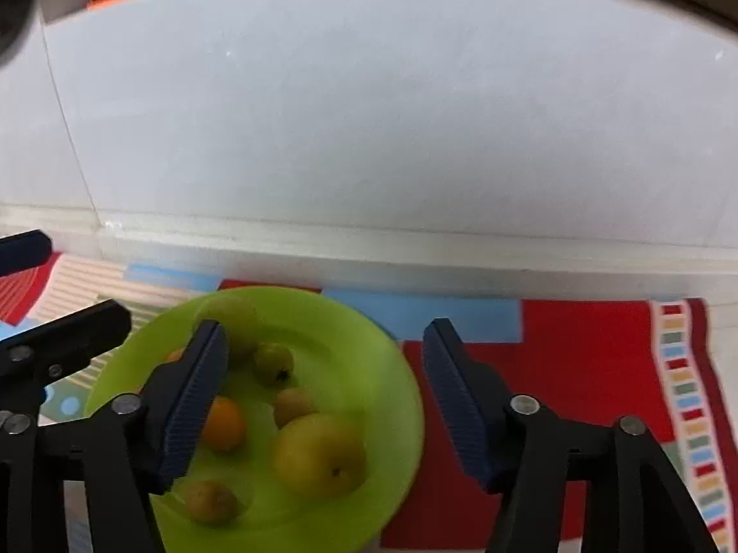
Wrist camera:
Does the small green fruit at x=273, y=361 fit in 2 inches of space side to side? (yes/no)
Yes

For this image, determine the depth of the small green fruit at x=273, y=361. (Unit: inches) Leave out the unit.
9.5

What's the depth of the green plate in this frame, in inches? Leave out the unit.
9.7

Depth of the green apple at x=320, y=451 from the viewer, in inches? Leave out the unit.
6.7

